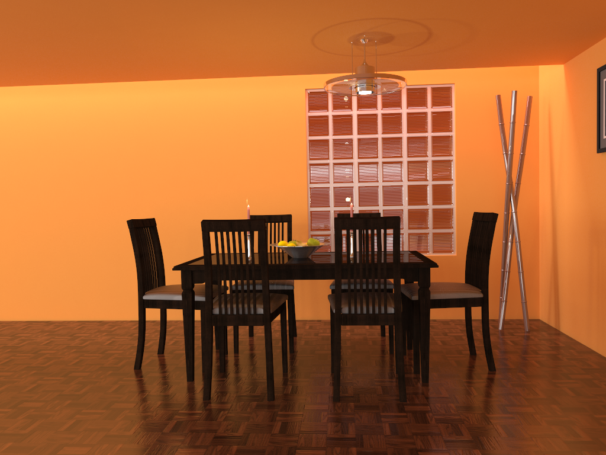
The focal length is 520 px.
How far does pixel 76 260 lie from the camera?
406cm

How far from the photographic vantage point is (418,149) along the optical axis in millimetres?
3842

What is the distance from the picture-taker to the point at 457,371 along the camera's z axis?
2654 mm

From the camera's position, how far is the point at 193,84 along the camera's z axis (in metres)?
3.94

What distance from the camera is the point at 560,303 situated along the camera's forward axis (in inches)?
135

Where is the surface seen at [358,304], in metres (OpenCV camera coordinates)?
(0.25, 0.34, 2.32)

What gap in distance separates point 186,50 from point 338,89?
2.83 feet

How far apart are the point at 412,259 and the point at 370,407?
2.50ft

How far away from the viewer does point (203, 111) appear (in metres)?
3.94

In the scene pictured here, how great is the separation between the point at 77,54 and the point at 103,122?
1.14m

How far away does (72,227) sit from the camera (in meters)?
4.05

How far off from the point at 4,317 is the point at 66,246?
765 millimetres

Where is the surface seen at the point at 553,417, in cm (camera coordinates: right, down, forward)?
(98, 75, 206)

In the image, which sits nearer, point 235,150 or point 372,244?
point 372,244

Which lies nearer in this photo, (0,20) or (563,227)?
(0,20)

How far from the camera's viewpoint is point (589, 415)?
2.08m

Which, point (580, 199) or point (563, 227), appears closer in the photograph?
point (580, 199)

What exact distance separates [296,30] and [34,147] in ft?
8.34

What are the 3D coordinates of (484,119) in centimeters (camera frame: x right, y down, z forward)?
(131, -78, 378)

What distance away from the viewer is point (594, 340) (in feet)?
9.76

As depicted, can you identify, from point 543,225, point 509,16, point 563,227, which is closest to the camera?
point 509,16

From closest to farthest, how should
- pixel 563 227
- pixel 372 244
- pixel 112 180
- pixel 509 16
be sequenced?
1. pixel 372 244
2. pixel 509 16
3. pixel 563 227
4. pixel 112 180

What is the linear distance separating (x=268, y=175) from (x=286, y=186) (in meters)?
0.16
